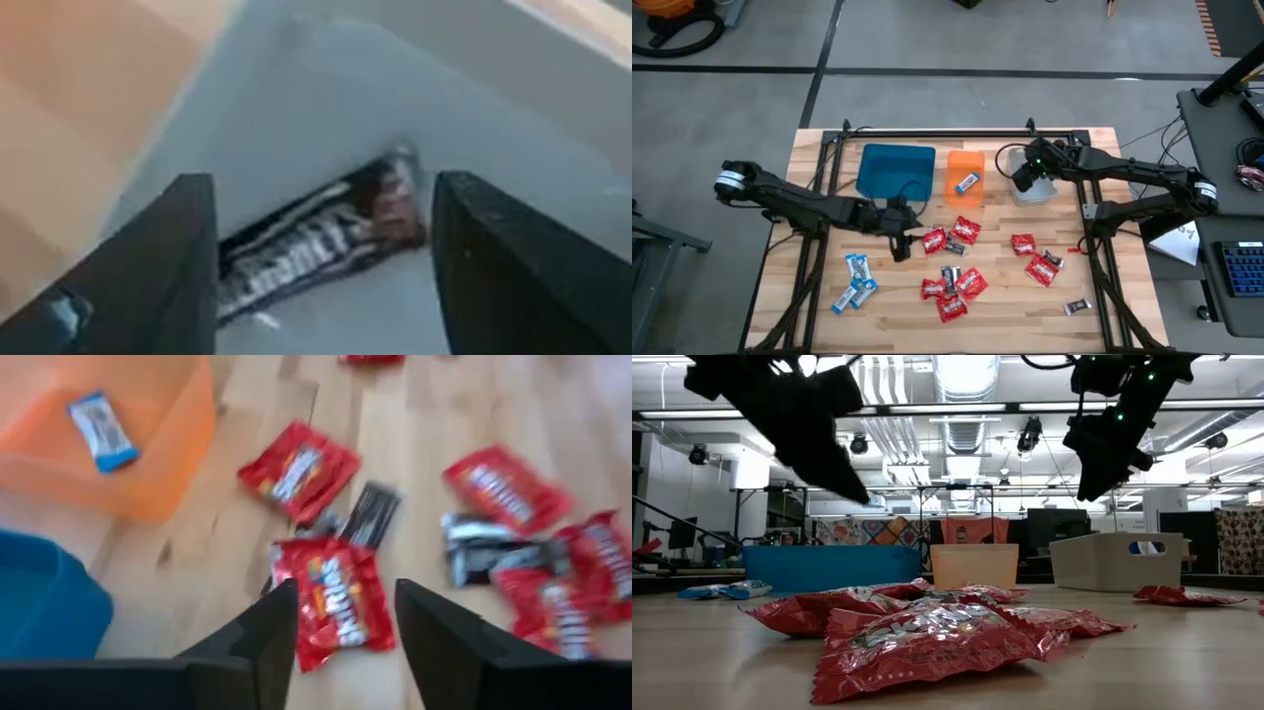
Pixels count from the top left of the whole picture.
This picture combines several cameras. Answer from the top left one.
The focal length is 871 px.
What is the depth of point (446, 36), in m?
0.253
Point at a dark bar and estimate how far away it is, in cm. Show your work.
Location: (318, 239)
Endpoints: (298, 198), (333, 279)
Size in pixels = √((333 − 298)² + (279 − 198)²) = 88 px
Physical size ≈ 2.4 cm
Distance = focal length × physical size / size in pixels = 871 × 2.4 / 88 = 23.8 cm
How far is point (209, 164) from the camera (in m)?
0.254
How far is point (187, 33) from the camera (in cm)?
26.9
